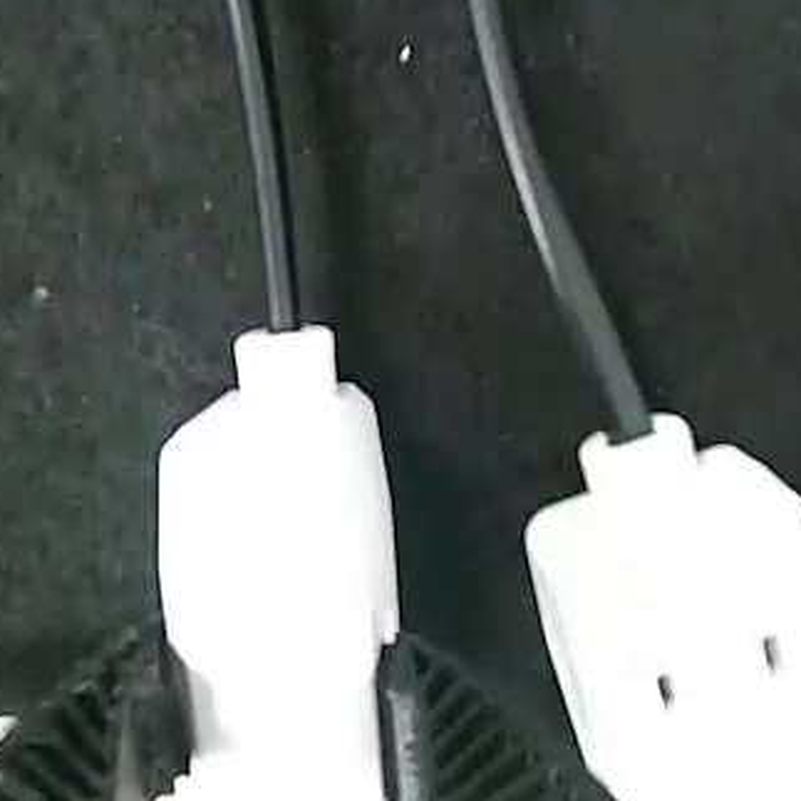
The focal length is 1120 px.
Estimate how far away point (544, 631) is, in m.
0.140
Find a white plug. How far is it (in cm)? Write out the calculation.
Location: (278, 509)
Edges: (162, 602), (398, 602)
Span in pixels = 398 − 162 = 236 px
True span ≈ 2.6 cm
Depth = focal length × true span ÷ span in pixels = 1120 × 2.6 ÷ 236 = 12.3 cm
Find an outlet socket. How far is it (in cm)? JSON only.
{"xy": [717, 655], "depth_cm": 11.6}
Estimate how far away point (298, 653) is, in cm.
11.8
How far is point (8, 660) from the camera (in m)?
0.143
